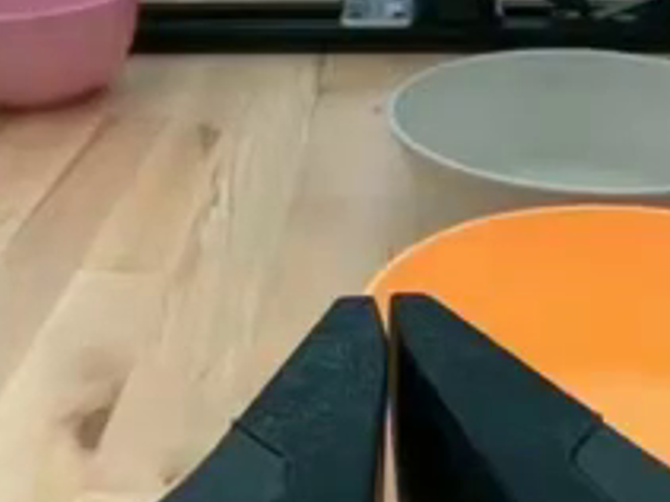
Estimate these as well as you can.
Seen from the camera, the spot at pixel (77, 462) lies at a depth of 35.7 centimetres.
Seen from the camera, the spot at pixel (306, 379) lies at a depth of 8.3 centimetres.
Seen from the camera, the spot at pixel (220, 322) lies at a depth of 43.2 centimetres.
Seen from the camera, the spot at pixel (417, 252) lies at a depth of 34.7 centimetres.
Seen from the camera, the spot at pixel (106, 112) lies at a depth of 65.1 centimetres.
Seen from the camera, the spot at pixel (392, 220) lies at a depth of 51.0 centimetres.
